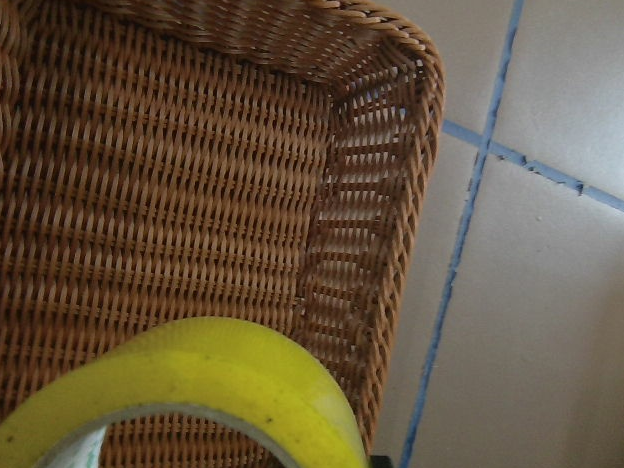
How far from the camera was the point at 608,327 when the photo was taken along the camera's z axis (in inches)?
18.13

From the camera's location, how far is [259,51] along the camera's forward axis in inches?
10.50

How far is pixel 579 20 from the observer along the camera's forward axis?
0.401 metres

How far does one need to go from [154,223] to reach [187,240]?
0.82 inches

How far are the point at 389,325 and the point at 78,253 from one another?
0.573ft

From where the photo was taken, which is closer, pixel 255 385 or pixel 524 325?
pixel 255 385

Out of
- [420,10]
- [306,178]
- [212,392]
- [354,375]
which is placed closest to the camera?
[212,392]

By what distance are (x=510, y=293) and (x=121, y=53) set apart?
34.3 cm

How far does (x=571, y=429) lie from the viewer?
0.451 meters

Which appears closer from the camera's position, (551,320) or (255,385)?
(255,385)

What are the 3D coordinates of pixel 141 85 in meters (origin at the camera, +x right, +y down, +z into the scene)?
(-0.092, -0.080, 0.251)

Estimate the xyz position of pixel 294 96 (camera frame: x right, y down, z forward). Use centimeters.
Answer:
(-1.1, -8.6, 29.0)

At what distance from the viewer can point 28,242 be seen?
0.236 m

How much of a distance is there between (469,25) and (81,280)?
0.320 metres

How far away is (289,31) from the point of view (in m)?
0.249

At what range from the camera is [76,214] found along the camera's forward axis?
24.5cm

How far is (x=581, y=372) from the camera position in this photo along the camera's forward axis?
449 millimetres

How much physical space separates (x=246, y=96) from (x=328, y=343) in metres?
0.157

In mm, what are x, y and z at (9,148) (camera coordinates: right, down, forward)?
(-151, -43, 231)

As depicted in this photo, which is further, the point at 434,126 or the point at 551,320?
the point at 551,320

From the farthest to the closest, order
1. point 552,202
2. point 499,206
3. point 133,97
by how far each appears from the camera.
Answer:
point 552,202, point 499,206, point 133,97

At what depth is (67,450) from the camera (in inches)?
4.67

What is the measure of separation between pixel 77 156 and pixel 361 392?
0.202 m
